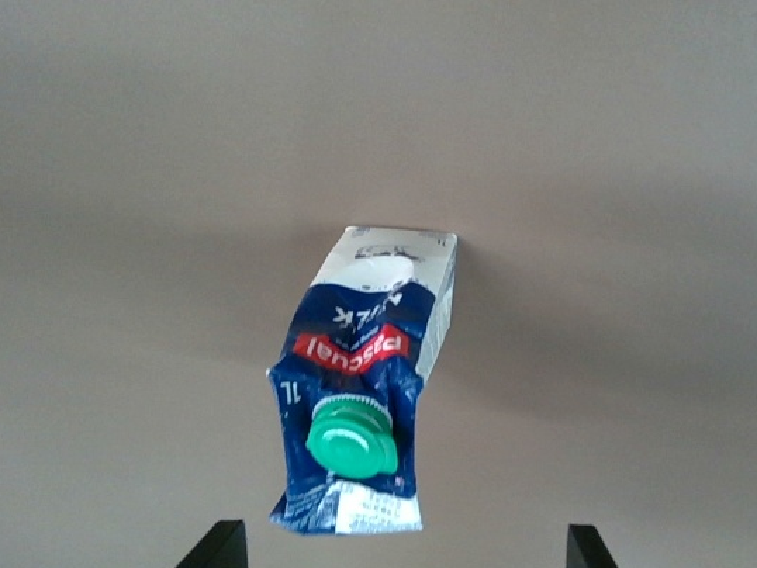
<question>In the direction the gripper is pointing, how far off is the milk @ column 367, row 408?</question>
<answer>Roughly 4.0 cm.</answer>
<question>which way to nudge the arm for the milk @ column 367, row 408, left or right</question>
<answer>Left.</answer>
